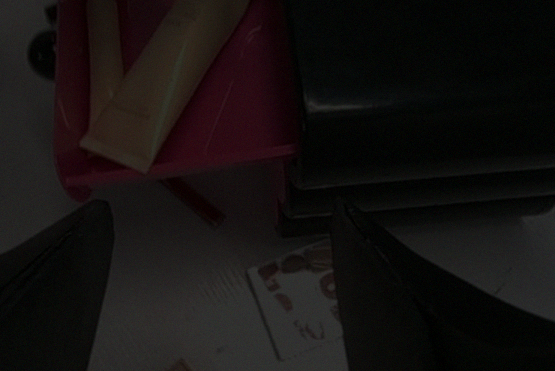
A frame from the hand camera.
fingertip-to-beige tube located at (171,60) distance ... 0.176 m
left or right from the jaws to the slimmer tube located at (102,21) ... Left
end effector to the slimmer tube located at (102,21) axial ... 0.189 m
